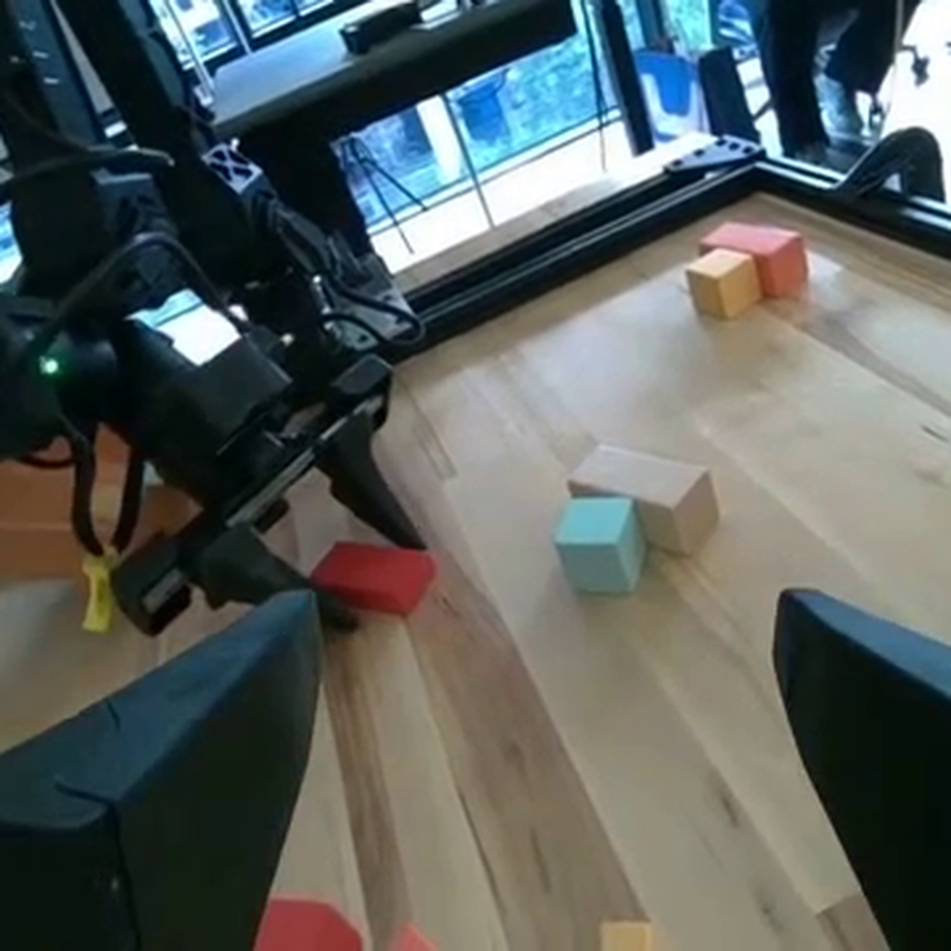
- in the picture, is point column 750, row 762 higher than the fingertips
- No.
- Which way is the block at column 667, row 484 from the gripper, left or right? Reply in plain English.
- The block at column 667, row 484 lies to the gripper's right.
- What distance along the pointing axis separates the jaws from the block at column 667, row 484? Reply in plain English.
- The fingertips would draw even with the block at column 667, row 484 after a forward move of 25 centimeters.
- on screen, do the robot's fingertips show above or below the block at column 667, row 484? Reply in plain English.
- The robot's fingertips appear below the block at column 667, row 484 in the picture.
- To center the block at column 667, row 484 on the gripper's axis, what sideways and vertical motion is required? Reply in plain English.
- In gripper coordinates, pointing the fingers straight at the block at column 667, row 484 calls for a shift of 7 centimeters right and 8 centimeters down.
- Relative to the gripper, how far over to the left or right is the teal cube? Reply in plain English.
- Laterally, the teal cube lies away from the gripper tips by 4 centimeters right.
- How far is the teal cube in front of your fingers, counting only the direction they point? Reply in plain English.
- Counting only the direction the gripper points, the teal cube is ahead of the jaw tips by 23 centimeters.
